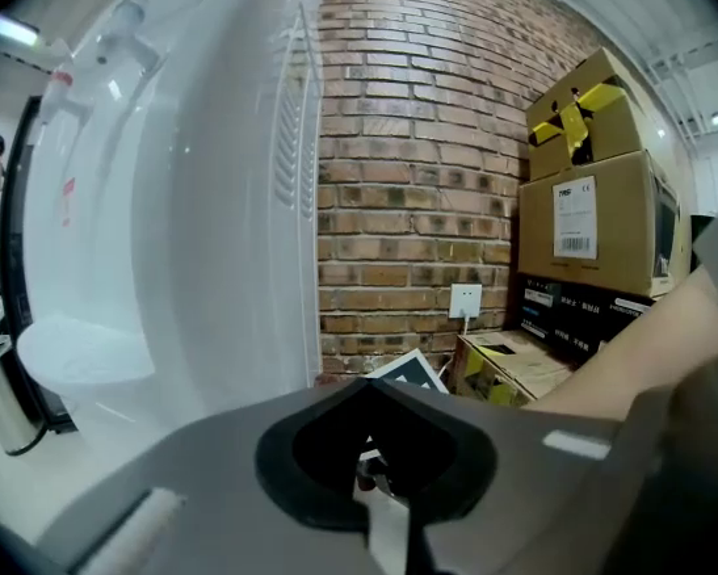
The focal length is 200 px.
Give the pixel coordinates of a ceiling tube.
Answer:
(13,32)

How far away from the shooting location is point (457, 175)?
0.41m

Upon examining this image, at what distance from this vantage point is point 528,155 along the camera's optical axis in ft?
1.28

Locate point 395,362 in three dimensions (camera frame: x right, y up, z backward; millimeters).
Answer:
(32, -68, -169)

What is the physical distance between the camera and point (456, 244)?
0.45 meters

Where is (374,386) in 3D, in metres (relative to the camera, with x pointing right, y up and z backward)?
(0.008, -0.052, -0.097)

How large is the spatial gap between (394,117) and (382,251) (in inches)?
13.46

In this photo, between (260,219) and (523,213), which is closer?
(260,219)

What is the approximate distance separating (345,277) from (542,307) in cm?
48.9

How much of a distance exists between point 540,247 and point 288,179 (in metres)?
0.51

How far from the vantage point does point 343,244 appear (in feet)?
1.49

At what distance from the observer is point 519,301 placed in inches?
18.44

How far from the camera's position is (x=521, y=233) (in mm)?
400

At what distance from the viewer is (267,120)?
4.09 inches

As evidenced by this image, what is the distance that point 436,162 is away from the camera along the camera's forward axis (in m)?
0.41

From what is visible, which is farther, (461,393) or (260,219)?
(461,393)

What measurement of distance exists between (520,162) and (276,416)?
0.71 metres
